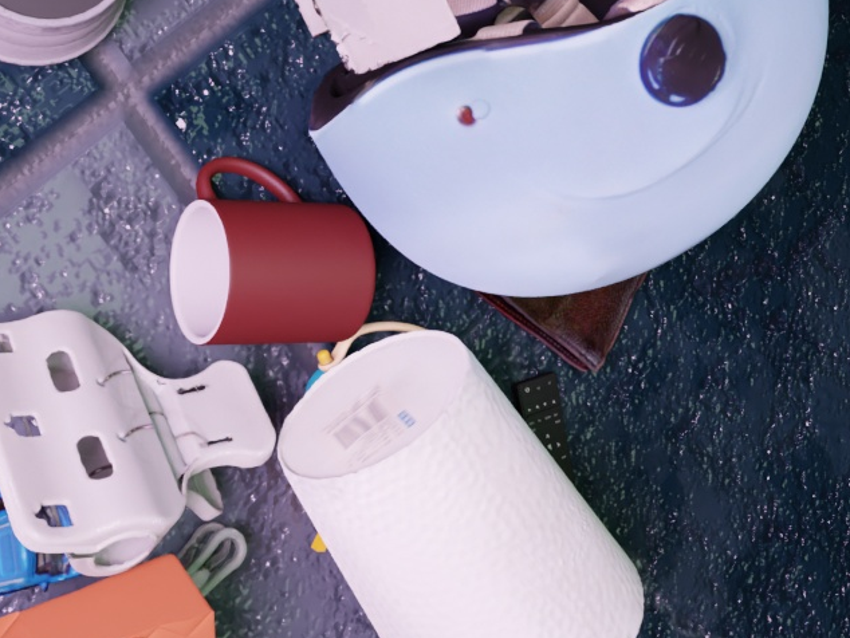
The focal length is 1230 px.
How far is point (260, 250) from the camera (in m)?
0.602
